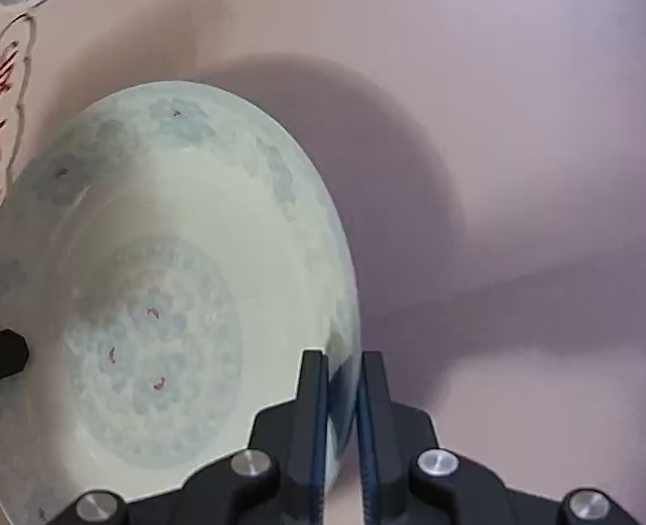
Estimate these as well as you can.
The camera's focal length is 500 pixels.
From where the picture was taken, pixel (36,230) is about 18 cm away.
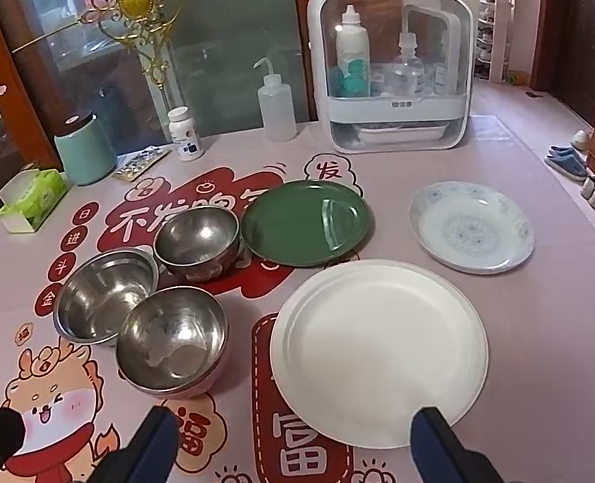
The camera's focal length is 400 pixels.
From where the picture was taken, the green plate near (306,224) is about 55 cm away.
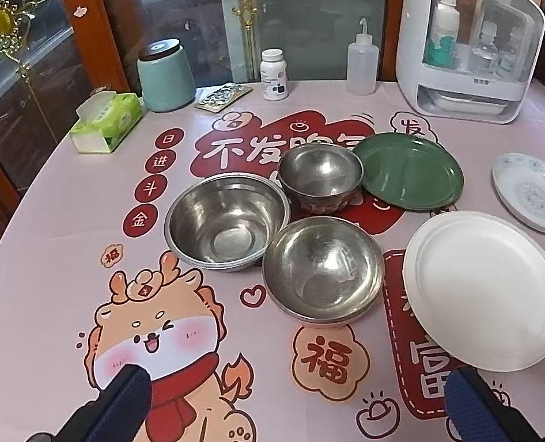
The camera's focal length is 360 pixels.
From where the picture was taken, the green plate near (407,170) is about 52 cm away.
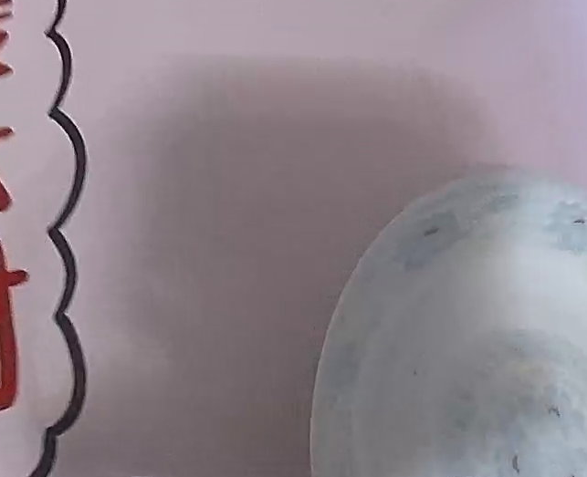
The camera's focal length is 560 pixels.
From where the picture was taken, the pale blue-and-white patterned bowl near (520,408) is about 17 cm away.
